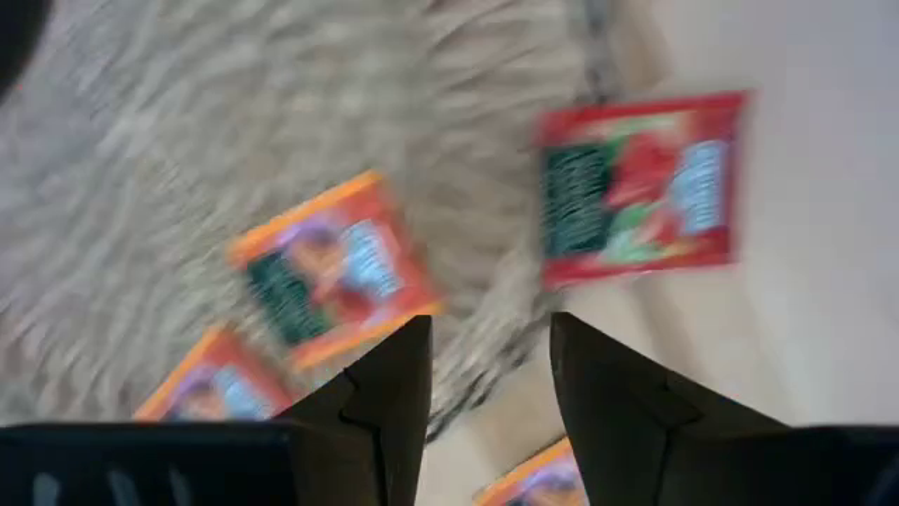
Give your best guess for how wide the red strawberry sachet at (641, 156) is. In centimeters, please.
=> About 7 cm across.
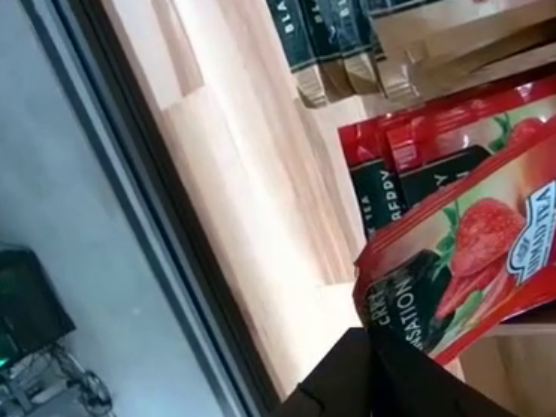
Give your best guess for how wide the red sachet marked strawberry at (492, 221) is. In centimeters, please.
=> About 2 cm across.
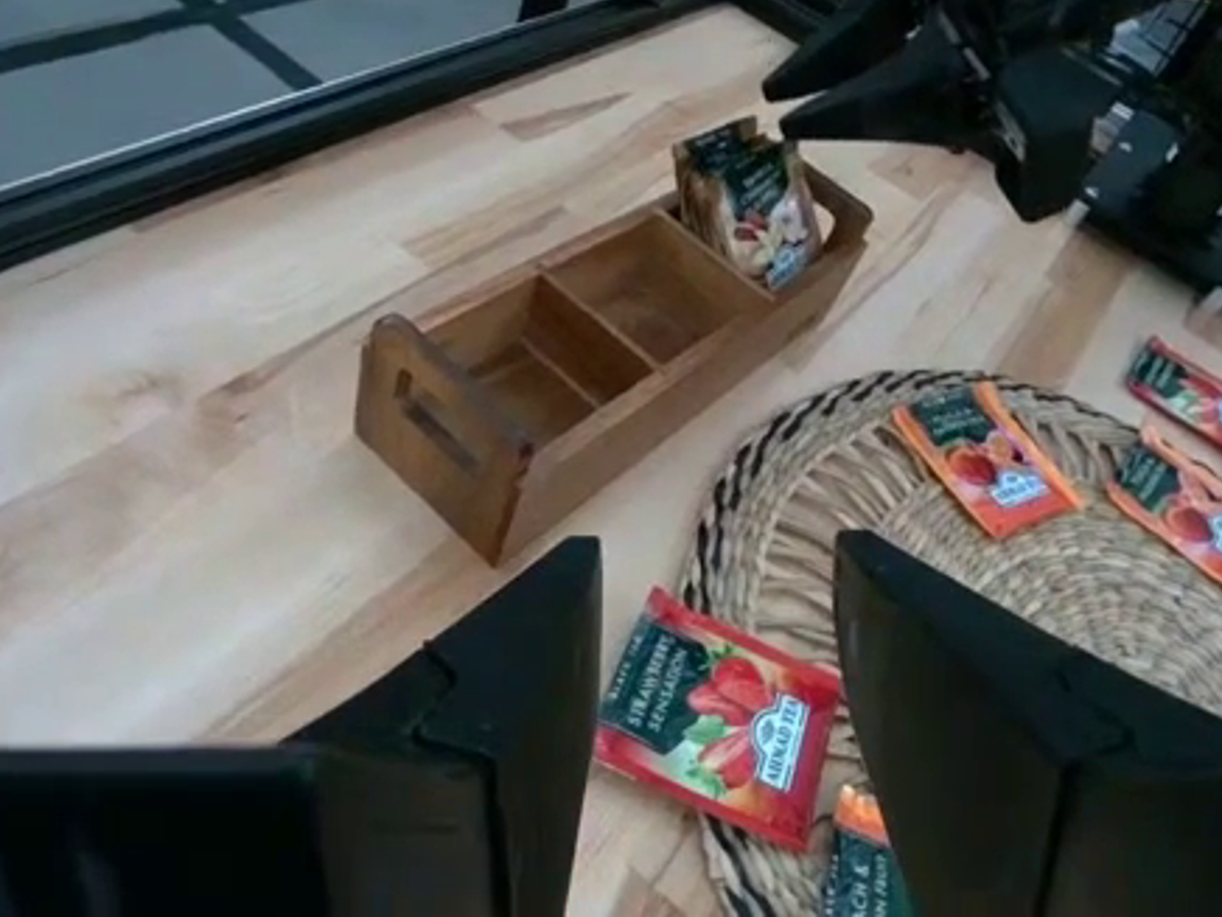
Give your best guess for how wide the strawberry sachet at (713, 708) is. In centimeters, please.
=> About 7 cm across.
